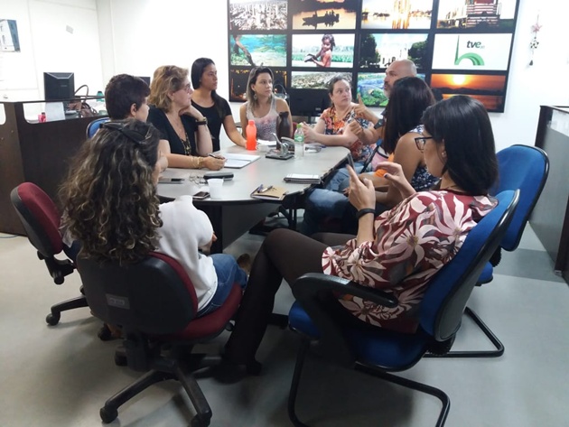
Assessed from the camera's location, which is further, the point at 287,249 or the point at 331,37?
the point at 331,37

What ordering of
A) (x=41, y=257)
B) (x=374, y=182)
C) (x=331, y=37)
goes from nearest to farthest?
(x=41, y=257) → (x=374, y=182) → (x=331, y=37)

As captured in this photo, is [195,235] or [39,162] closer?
[195,235]

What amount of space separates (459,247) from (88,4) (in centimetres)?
668

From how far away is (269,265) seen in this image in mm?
1728

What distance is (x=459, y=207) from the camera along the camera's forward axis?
1197 mm

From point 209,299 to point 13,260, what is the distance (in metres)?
2.22

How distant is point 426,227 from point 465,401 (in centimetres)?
101

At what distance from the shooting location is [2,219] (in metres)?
3.56

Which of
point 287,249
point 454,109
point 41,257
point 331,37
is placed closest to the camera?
point 454,109

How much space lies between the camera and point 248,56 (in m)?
5.62

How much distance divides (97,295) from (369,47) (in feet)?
15.0

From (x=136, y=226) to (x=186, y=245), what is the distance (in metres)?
0.18

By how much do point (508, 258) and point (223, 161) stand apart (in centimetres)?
226

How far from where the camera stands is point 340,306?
142cm

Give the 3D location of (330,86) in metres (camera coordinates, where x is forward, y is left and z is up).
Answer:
(3.57, -0.38, 1.06)

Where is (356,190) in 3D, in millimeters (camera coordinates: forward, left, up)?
(1612, -271, 85)

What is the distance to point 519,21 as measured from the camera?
4473 mm

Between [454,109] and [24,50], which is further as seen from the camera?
[24,50]

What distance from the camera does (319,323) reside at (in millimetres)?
1319

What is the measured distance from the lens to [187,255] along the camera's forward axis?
4.61 feet

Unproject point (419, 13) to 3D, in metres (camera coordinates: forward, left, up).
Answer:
(4.76, -1.50, 2.23)

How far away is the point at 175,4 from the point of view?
5848 mm
